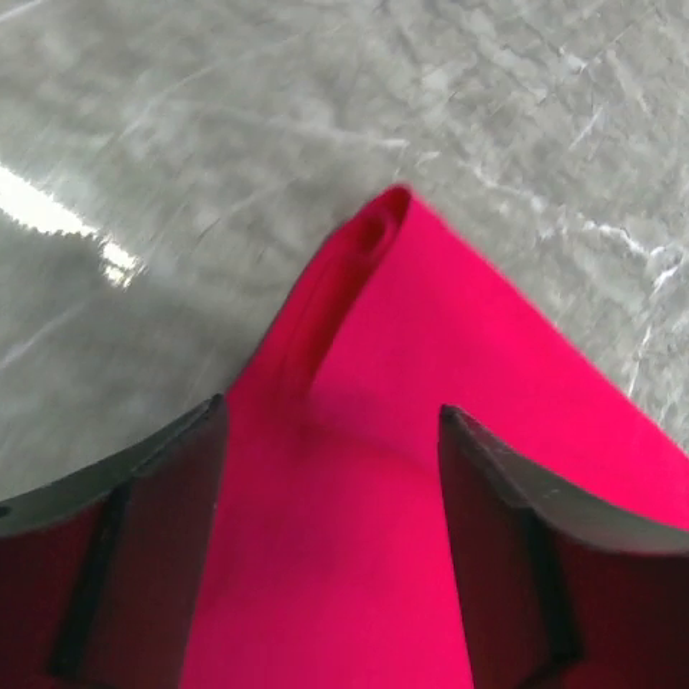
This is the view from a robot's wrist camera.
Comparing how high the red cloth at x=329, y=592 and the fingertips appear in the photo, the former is lower.
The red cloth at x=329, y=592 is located 10.5 cm from the end effector's fingertips.
